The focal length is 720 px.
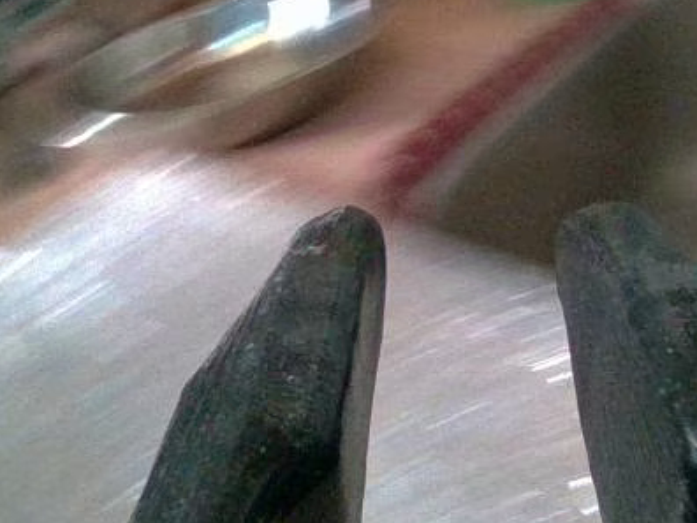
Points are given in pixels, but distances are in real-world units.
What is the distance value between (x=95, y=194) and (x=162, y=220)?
0.047m

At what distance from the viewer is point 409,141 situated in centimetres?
29.0

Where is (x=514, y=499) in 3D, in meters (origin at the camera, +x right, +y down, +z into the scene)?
(0.031, 0.043, 0.131)

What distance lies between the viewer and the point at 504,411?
5.72 inches

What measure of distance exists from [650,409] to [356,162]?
230mm

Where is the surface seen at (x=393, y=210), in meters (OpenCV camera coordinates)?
(0.018, -0.020, 0.267)

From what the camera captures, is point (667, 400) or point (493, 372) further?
point (493, 372)

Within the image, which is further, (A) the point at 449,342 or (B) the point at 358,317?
(A) the point at 449,342

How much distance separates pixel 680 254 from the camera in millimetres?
76

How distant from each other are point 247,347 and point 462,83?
0.897 feet

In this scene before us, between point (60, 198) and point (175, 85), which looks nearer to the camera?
point (60, 198)

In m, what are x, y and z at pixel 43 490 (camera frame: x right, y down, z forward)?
(-0.068, 0.051, 0.169)

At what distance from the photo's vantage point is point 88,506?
16.1 centimetres

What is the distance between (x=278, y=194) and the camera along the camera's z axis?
27.8 centimetres

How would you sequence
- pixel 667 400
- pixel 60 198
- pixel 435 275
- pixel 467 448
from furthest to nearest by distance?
1. pixel 60 198
2. pixel 435 275
3. pixel 467 448
4. pixel 667 400

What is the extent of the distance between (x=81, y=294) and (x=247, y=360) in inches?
6.96

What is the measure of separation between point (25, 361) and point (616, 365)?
0.597 ft

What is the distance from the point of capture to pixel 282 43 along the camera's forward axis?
387mm

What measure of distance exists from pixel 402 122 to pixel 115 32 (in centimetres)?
24.1

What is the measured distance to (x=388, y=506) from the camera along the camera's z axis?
0.138 metres

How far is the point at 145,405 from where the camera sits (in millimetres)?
180

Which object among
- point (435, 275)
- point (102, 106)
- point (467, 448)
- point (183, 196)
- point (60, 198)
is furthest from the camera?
point (102, 106)

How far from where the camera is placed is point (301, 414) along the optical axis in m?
0.062
